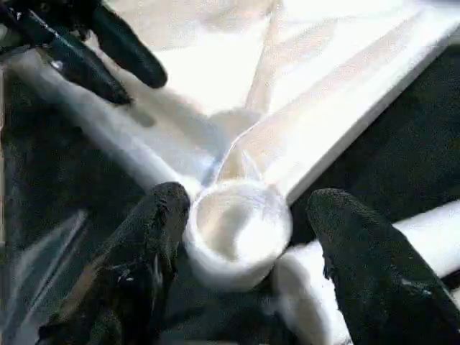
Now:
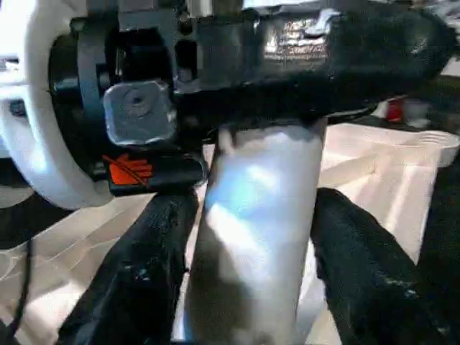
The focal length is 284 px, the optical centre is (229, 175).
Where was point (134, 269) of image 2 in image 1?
on the gripper
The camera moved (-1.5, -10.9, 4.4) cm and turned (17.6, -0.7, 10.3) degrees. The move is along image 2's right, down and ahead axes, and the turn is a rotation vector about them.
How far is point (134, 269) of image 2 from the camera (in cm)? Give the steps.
Same point in image 1: it moves with the camera, so can't triangulate
Estimated depth ≈ 6.3 cm
